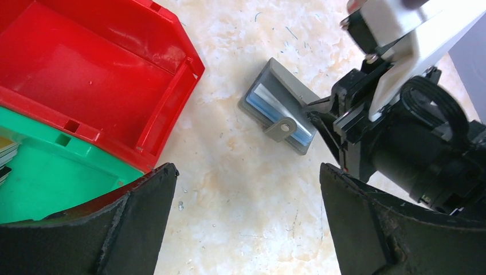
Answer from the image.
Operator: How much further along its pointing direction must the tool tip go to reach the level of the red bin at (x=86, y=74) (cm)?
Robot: 11.5
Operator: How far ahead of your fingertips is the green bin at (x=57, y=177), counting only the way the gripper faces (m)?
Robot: 0.027
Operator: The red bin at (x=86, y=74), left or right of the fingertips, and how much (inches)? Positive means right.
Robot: -6.1
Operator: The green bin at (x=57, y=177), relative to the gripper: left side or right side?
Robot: left
